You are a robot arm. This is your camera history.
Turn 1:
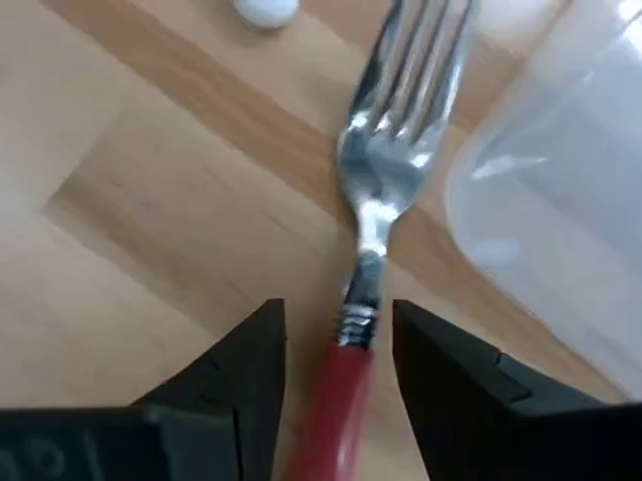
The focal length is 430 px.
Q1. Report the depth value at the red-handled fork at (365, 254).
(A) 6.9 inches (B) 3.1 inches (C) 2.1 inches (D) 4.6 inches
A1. D

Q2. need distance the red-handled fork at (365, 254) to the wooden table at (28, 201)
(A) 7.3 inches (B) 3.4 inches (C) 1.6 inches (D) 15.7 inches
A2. B

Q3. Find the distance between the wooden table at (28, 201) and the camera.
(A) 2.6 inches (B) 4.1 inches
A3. B

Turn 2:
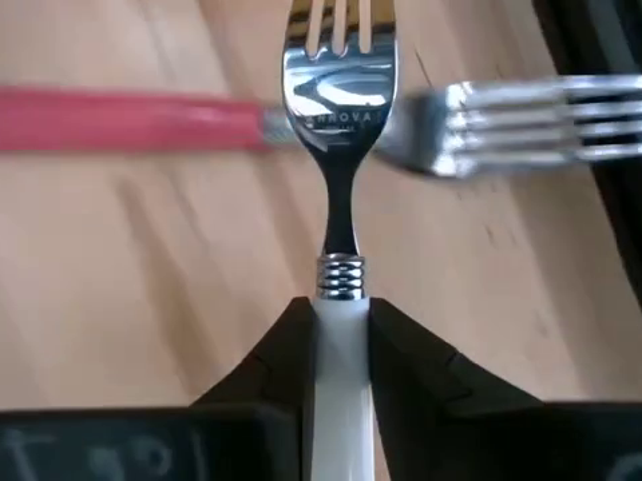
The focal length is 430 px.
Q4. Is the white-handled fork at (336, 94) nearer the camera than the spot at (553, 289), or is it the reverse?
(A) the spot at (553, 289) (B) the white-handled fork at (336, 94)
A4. B

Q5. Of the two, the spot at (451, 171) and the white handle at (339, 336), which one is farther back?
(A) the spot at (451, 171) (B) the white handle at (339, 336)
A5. A

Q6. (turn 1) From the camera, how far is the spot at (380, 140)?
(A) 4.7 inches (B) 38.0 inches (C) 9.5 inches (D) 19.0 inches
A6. A

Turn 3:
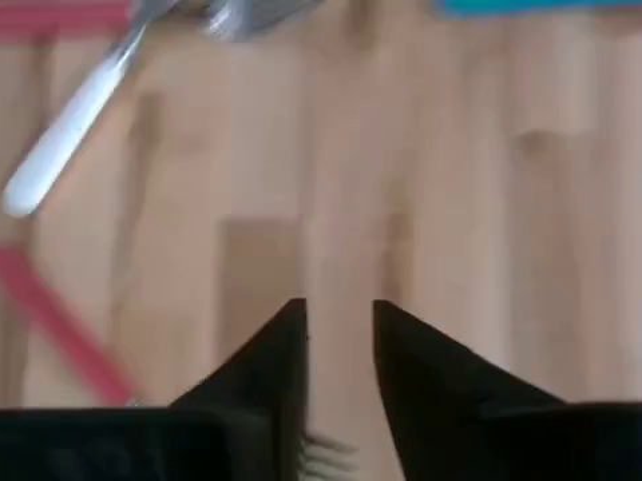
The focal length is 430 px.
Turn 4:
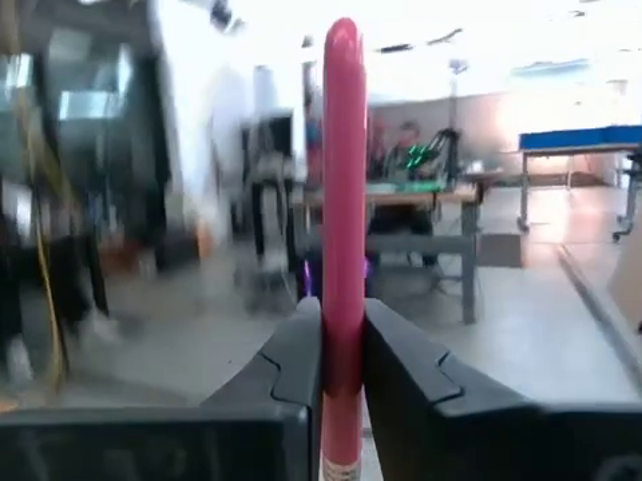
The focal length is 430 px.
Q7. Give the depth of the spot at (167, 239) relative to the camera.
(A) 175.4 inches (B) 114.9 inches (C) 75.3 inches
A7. A

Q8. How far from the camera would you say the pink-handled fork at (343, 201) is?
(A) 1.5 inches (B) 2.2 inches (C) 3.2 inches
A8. C

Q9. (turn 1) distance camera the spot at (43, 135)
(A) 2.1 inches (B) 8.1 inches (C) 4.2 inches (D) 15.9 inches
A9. C

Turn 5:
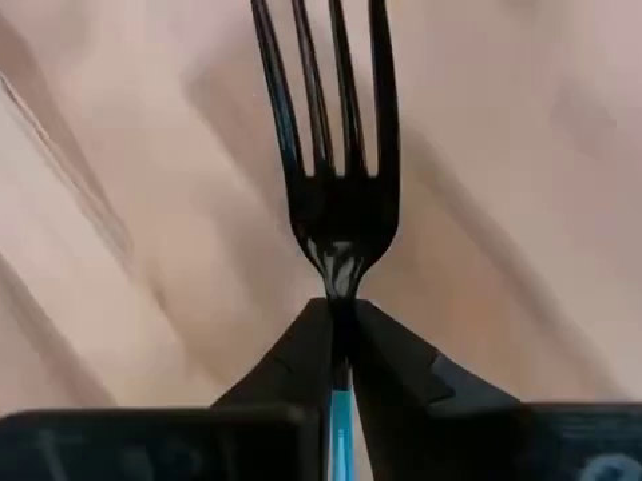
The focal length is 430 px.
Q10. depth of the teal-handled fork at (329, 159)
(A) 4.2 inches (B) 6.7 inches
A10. A

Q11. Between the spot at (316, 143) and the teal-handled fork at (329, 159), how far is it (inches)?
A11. 0.2 inches.

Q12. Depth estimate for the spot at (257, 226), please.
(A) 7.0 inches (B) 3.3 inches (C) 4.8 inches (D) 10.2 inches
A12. C

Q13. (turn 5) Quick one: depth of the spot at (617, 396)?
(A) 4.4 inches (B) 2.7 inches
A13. A

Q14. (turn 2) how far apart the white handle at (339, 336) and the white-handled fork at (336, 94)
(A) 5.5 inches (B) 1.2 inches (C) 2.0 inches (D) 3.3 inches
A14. C

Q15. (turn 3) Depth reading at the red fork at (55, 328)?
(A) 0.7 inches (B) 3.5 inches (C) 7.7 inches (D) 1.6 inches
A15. C

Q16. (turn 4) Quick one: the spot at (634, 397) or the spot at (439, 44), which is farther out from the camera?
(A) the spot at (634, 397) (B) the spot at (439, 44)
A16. B

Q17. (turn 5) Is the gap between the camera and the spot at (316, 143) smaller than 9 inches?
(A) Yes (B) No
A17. A

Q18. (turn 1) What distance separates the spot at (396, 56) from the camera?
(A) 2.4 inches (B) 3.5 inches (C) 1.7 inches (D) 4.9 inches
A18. D

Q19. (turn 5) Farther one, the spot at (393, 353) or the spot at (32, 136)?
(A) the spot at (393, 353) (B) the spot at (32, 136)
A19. B

